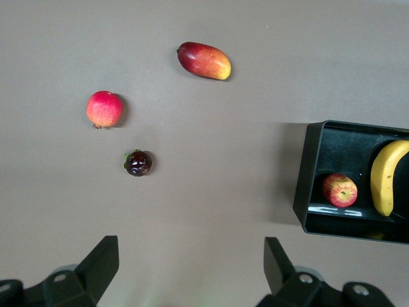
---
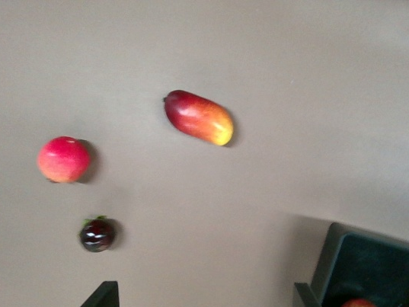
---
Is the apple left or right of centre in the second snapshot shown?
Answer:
left
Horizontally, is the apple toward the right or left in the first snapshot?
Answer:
right
